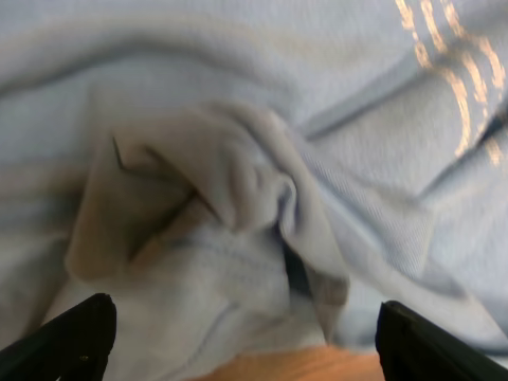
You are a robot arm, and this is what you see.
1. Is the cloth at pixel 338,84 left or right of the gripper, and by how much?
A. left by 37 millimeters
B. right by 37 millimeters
B
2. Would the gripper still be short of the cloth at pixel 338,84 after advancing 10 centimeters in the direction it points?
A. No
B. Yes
A
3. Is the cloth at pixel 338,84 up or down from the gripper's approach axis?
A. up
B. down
A
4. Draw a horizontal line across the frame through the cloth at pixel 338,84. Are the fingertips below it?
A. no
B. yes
B
